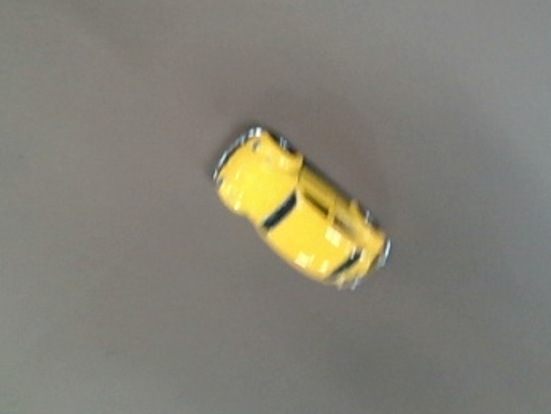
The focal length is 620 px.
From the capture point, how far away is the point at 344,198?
365 mm

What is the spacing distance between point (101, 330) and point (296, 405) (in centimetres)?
14.9

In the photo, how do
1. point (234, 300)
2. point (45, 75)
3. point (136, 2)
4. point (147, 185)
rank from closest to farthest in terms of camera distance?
1. point (136, 2)
2. point (45, 75)
3. point (147, 185)
4. point (234, 300)

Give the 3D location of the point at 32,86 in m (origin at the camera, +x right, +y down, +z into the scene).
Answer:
(-0.140, -0.069, 0.347)

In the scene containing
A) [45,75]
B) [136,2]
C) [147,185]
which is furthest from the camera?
[147,185]

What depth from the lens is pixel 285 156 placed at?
33.8cm

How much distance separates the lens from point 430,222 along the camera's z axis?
1.210ft

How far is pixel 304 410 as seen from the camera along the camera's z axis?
443 millimetres

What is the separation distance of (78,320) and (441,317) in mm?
244

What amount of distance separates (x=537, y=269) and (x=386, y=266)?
90 mm

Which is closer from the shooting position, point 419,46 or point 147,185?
point 419,46

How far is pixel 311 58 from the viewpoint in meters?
0.330

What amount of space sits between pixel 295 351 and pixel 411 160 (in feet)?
0.509

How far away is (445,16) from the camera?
0.315 metres

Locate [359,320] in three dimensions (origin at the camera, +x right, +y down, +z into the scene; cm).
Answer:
(5.4, 7.4, 40.5)

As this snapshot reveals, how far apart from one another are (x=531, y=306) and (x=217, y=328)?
0.660 feet

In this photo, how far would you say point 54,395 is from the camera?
457 millimetres

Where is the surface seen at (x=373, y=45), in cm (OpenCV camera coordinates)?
(5.1, -8.4, 32.5)

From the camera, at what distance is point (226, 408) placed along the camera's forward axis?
44.8 centimetres

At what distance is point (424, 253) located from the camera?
37.9 centimetres

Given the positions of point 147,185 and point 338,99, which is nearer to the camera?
point 338,99

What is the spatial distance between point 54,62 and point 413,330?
275 mm

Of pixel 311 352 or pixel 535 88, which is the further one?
pixel 311 352
